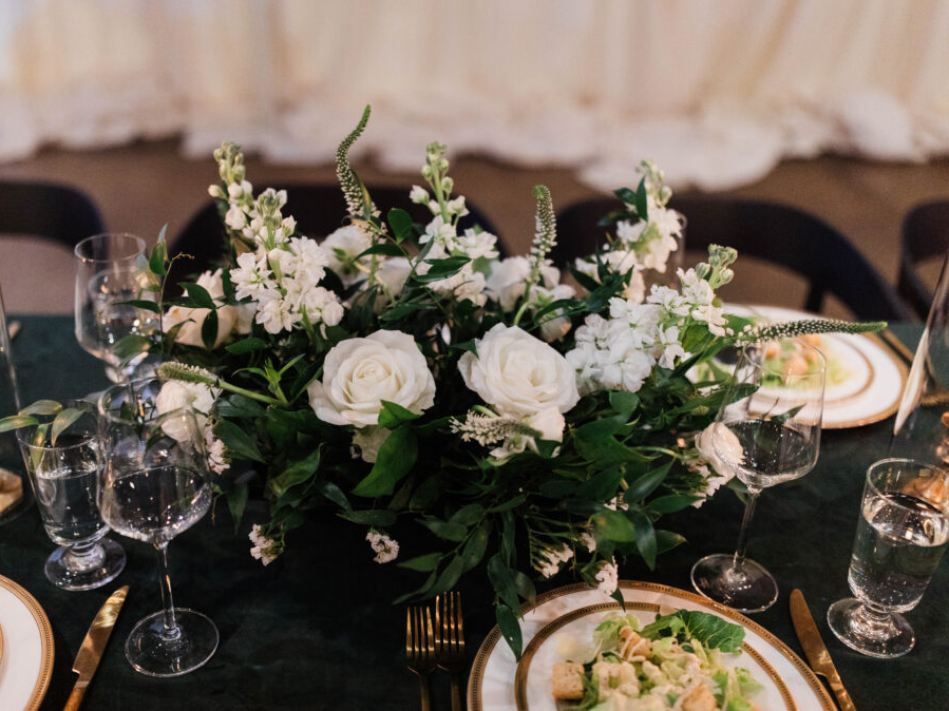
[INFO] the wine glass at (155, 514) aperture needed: 7 centimeters.
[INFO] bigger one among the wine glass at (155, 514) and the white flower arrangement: The white flower arrangement.
